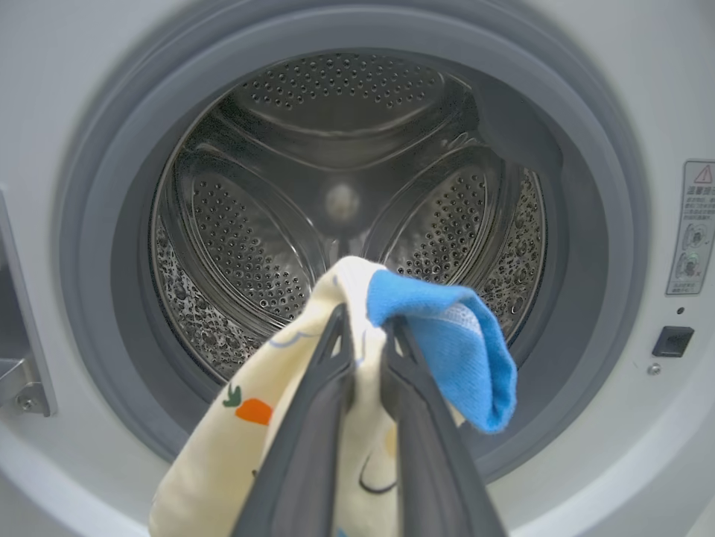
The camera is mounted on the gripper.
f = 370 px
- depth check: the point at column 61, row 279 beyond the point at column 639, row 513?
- no
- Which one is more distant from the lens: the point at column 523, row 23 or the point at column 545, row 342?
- The point at column 545, row 342 is farther.
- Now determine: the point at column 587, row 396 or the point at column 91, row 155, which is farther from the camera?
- That would be the point at column 587, row 396.
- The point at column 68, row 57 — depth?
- The camera is 14.9cm from the point at column 68, row 57.
